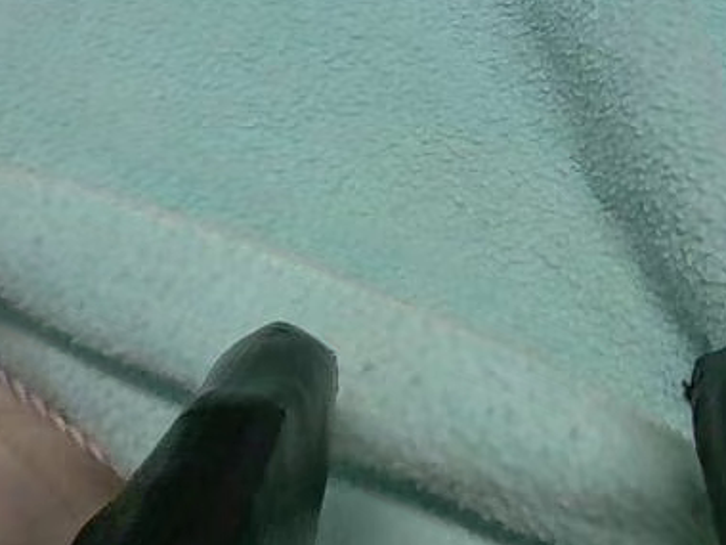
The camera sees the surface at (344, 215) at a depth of 14.0 cm.
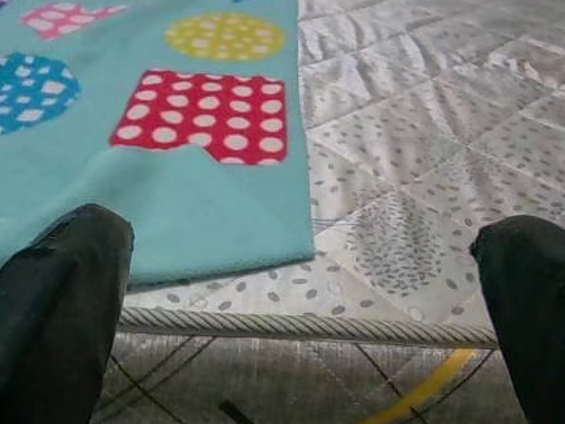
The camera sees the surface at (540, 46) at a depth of 69.1 cm.
